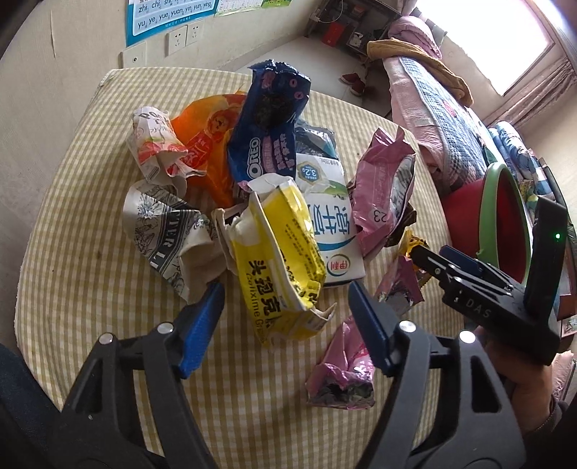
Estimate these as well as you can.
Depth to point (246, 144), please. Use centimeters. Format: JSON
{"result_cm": 16.8}
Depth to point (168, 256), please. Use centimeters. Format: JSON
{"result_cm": 13.4}
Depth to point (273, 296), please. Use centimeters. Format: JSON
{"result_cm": 10.4}
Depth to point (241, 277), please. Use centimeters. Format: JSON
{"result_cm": 10.5}
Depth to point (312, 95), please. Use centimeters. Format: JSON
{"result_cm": 29.3}
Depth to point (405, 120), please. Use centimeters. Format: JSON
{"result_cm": 46.1}
